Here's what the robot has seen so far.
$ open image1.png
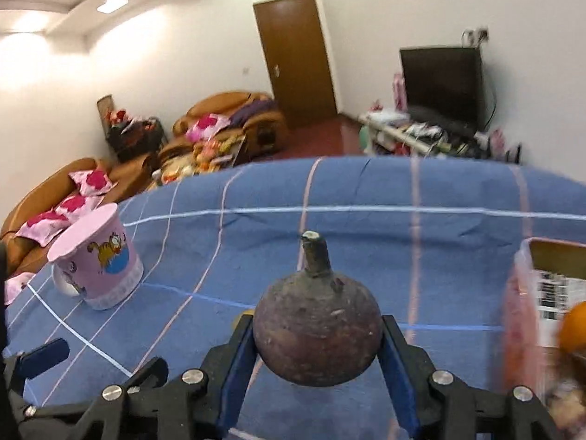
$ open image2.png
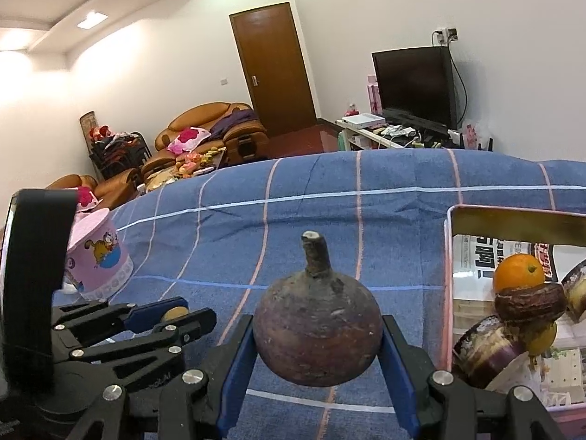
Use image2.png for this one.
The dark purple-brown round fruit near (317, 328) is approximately 1.9 inches in width.
